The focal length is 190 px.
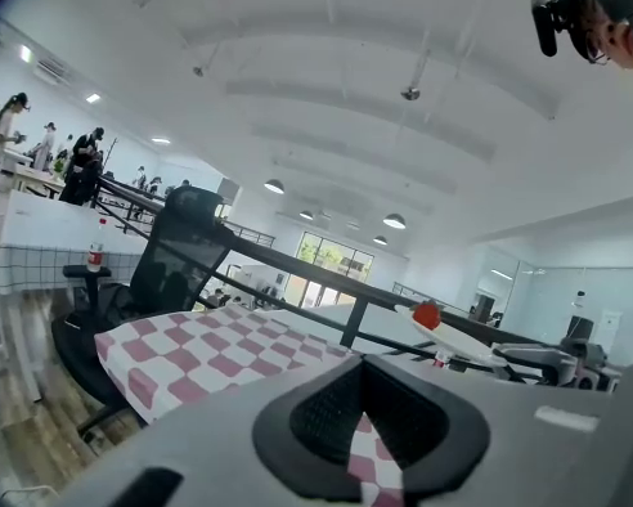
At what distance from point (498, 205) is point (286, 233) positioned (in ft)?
19.672

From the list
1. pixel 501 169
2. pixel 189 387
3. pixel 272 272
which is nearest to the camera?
pixel 189 387

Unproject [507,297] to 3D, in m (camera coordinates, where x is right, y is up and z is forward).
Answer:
(3.930, -0.903, 2.790)

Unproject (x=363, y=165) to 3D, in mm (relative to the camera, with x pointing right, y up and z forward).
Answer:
(1047, 2104, 4301)

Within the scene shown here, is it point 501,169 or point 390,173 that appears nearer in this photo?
point 501,169

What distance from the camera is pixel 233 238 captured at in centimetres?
91.1

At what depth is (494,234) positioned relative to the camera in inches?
86.46

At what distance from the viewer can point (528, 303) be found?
2.498 meters

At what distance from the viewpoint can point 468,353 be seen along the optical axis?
0.478 ft

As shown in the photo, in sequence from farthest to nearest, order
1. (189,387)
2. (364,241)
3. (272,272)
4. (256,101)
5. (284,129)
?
(272,272), (364,241), (284,129), (256,101), (189,387)

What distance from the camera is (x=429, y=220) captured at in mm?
4750

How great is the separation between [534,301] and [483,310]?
2.241 m

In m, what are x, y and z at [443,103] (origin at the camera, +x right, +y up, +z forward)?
(1.791, 2.350, 2.154)

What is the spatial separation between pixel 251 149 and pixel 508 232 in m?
5.895

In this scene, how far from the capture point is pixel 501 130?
1.904 m

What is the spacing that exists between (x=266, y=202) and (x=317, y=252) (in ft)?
8.100

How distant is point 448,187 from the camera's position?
3647mm

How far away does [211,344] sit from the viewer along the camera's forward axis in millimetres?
548

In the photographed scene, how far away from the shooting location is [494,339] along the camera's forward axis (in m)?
0.712

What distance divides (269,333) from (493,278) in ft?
14.939

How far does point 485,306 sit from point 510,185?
6.092 feet

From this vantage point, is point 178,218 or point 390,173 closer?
point 178,218

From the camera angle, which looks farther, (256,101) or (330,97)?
(256,101)
